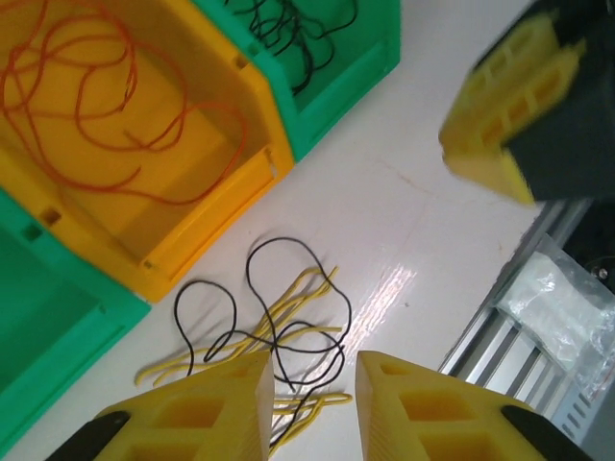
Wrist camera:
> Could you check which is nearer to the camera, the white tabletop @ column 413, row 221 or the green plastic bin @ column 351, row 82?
green plastic bin
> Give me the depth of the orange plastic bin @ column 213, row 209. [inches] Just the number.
8.3
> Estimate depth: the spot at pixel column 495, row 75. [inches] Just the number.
6.3
